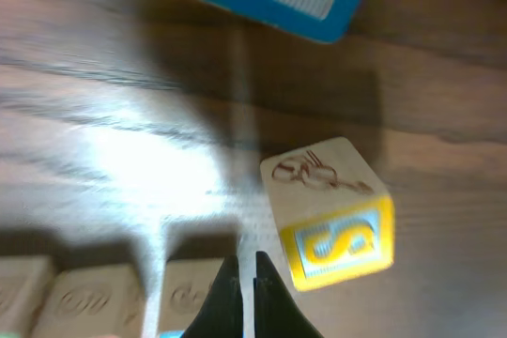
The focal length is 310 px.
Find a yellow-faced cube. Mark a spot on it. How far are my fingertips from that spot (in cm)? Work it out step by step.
Where the fingertips would meet: pixel (238, 279), depth ≈ 9.5 cm
Yellow-faced cube: pixel (330, 201), depth ≈ 8.0 cm
Forward = object depth − fingertip depth = 8.0 − 9.5 = -1.5 cm
Right of the fingertips ≈ 2.4 cm
Down from the fingertips ≈ -2.6 cm
Distance = √(forward² + right² + down²) = √((-1.5)² + 2.4² + (-2.6)²) = 3.8 cm
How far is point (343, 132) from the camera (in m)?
0.099
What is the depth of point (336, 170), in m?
0.088
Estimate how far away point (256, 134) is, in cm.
9.6
